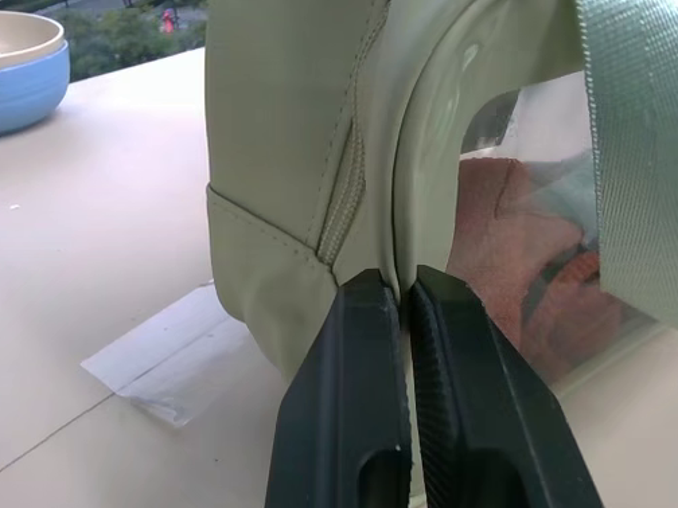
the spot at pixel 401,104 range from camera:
82 millimetres
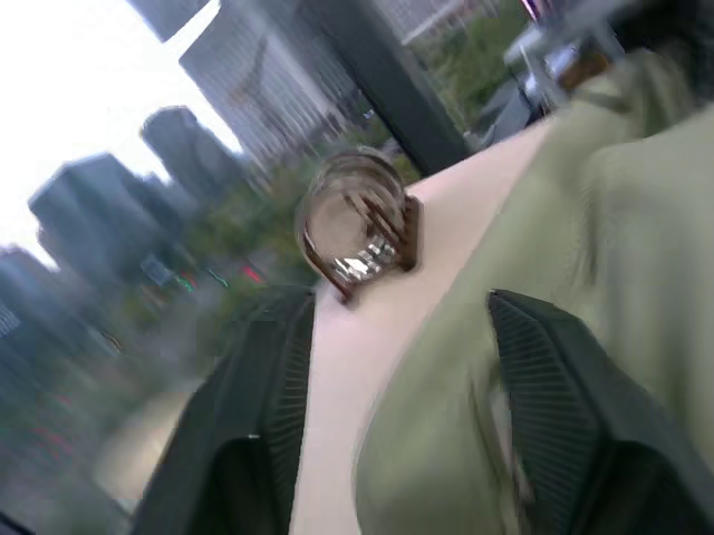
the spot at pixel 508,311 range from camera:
92 millimetres
